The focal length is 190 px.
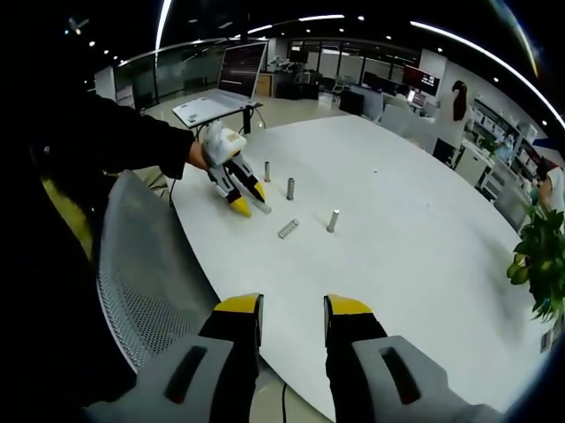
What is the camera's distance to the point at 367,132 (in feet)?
2.87

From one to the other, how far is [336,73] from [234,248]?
21.662 feet

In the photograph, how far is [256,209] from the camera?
1.389 ft

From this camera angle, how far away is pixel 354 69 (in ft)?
14.14

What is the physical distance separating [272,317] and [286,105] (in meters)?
4.61

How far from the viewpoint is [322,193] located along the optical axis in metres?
0.48

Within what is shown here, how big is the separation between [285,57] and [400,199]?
6.27 meters

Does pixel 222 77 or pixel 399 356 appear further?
pixel 222 77

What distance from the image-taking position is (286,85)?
4.14m

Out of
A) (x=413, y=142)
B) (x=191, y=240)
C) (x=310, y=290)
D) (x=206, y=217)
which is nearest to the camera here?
(x=310, y=290)

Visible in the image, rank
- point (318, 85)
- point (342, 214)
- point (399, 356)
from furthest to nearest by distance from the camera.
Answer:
point (318, 85)
point (342, 214)
point (399, 356)

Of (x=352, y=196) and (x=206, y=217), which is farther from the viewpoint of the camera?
(x=352, y=196)

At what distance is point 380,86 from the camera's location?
12.239 ft

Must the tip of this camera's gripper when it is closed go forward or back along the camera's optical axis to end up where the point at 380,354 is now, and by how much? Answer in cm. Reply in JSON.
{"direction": "back", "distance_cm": 7.9}

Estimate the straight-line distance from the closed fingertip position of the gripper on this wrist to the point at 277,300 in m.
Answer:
0.18

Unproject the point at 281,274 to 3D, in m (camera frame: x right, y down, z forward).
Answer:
(-0.016, 0.103, 0.317)

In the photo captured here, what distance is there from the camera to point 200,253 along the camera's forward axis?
0.33 meters

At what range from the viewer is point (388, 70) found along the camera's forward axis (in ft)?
12.33

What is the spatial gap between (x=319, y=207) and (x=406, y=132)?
111.5 centimetres

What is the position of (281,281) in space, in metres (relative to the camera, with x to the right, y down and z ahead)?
(-0.015, 0.113, 0.308)

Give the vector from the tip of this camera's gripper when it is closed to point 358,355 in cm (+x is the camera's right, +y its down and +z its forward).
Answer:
(2.0, -1.3, -7.7)

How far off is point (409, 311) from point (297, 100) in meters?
5.34

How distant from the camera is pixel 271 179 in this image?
1.656ft

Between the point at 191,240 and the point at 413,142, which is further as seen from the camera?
the point at 413,142

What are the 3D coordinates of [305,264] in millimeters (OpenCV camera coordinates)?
(27, 90, 334)

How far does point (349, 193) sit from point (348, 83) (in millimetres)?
5775

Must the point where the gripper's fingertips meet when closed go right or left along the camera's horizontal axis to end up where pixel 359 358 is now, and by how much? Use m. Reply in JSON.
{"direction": "right", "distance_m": 0.020}
